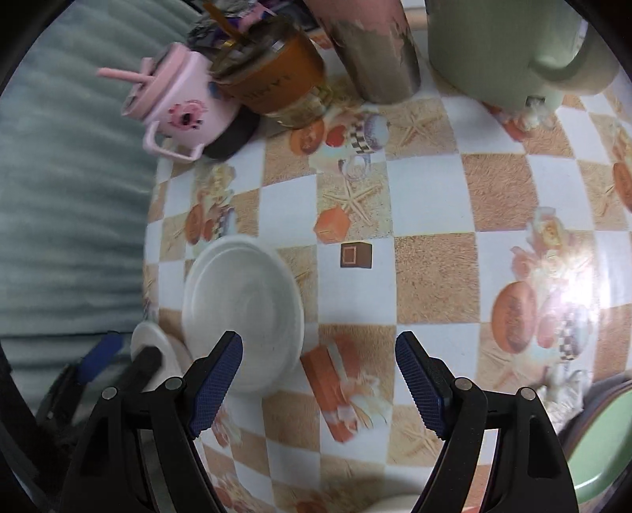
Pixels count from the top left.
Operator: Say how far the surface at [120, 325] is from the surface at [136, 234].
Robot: 292 mm.
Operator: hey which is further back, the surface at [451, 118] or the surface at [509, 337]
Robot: The surface at [451, 118].
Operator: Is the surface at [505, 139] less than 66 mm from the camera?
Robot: Nope.
